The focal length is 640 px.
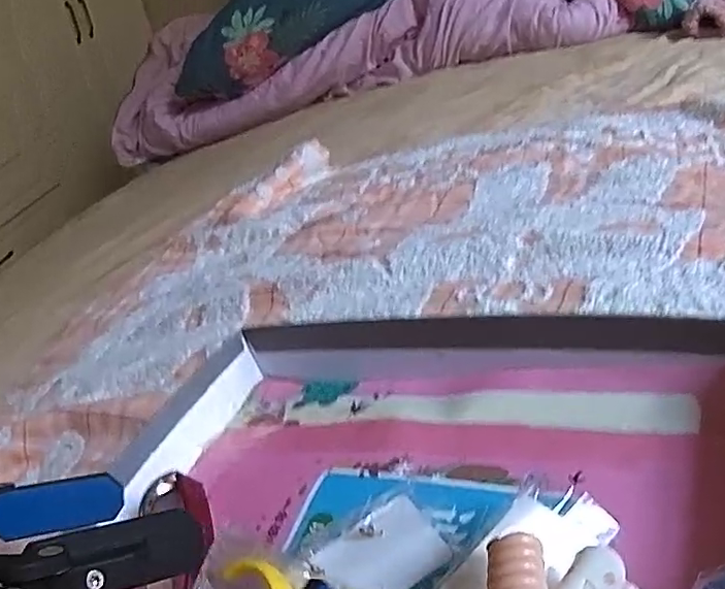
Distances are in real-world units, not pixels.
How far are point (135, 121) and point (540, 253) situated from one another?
154.6cm

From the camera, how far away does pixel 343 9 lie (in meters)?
1.44

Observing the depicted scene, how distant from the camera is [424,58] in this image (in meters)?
1.40

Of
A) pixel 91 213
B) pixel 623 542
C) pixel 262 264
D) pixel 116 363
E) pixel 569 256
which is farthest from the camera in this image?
pixel 91 213

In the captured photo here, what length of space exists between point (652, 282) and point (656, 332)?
0.10m

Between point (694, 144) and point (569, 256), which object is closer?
point (569, 256)

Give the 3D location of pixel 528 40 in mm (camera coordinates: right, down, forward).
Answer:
(329, -577, 1302)

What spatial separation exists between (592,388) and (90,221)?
1.35m

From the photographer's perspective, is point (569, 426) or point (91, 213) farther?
point (91, 213)

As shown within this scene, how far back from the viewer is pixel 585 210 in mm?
463

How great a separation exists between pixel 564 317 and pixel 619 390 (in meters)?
0.04

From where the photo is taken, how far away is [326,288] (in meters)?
0.47

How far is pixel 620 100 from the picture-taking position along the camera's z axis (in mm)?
753

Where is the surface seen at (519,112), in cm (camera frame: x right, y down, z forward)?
(19.4, -24.7, 80.7)

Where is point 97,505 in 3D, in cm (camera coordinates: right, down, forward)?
(-10.7, 7.4, 22.2)

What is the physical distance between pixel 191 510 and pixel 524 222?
325 millimetres

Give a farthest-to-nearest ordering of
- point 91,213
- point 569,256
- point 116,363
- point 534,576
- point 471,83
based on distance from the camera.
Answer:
point 91,213 → point 471,83 → point 116,363 → point 569,256 → point 534,576

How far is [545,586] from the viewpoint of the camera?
15.6cm

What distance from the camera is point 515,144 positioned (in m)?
0.65

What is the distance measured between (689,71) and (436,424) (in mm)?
804

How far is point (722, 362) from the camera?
23.8cm

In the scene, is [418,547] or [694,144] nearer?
[418,547]

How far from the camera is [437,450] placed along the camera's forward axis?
27.7 cm
